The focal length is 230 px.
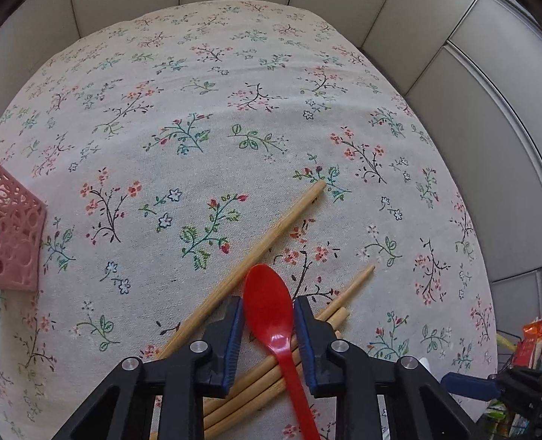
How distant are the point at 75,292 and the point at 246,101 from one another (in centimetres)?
20.2

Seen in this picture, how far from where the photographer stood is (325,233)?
15.0 cm

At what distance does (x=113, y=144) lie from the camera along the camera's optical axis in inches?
5.83

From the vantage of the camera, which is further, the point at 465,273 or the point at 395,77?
the point at 395,77

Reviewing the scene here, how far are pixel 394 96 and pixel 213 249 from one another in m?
0.30

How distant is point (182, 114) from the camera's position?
0.17 metres

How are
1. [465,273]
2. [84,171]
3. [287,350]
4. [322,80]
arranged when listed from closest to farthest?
[287,350]
[84,171]
[465,273]
[322,80]

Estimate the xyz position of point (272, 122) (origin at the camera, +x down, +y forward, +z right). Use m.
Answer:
(-0.081, 0.179, 0.001)

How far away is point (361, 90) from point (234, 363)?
291 millimetres

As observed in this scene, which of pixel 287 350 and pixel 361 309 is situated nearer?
pixel 287 350

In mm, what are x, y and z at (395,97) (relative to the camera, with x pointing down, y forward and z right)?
(-169, 247, 164)

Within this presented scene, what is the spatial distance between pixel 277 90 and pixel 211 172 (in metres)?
0.12

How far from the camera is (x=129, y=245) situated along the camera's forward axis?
123mm

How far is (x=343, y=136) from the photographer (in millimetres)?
188

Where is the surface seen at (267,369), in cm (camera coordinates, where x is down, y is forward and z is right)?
(8.2, 10.9, -0.2)

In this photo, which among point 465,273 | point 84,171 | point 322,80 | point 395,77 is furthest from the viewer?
point 395,77

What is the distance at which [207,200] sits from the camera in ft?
0.47

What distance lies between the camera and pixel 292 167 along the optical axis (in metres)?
0.17

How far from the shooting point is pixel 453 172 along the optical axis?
0.60 m

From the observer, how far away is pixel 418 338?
13.4cm

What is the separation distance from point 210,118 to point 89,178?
4.22 inches

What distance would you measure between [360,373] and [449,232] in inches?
7.53

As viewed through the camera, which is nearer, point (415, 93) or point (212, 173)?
point (212, 173)
